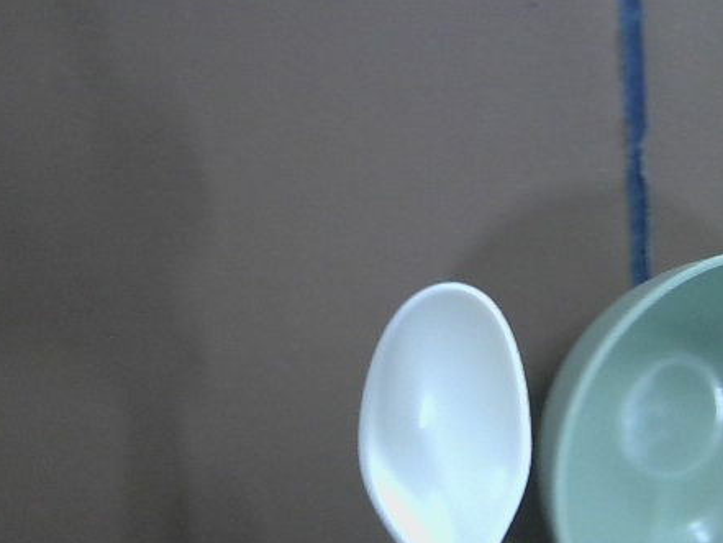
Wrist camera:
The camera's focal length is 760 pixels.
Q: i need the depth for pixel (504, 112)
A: The camera is 269 mm from pixel (504, 112).
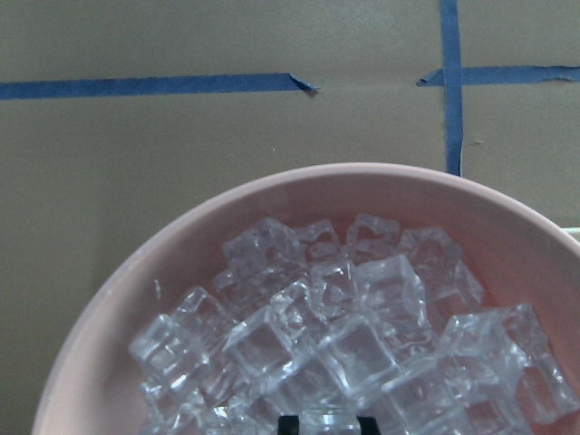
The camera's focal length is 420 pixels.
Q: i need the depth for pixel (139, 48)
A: The camera is 235 mm from pixel (139, 48).
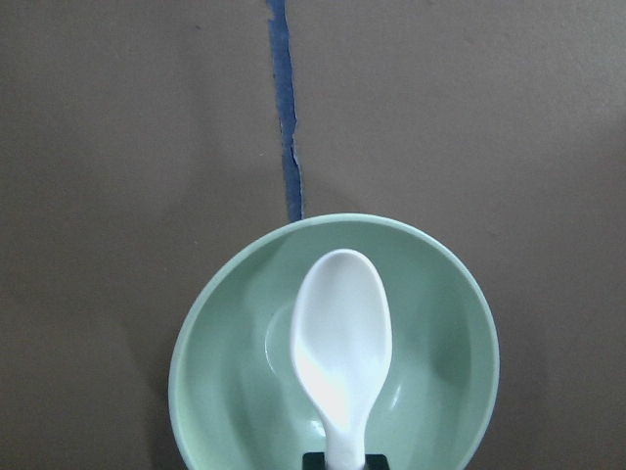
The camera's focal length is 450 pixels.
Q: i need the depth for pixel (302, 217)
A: The camera is 227 mm from pixel (302, 217).
